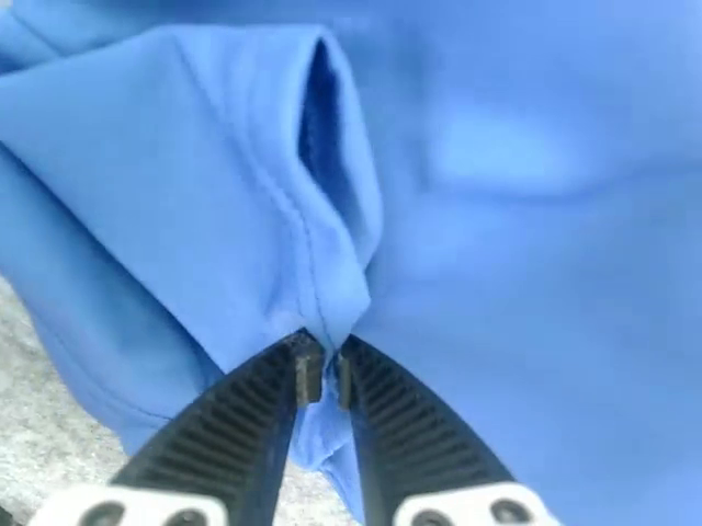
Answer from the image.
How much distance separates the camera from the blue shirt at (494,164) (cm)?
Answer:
12.1 cm
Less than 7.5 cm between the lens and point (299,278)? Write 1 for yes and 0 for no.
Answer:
0
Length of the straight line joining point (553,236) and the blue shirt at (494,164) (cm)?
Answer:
2.6 cm
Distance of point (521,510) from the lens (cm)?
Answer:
7.4 cm
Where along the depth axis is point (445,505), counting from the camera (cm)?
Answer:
7.4 cm
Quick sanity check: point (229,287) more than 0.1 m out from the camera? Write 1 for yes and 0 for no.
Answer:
1
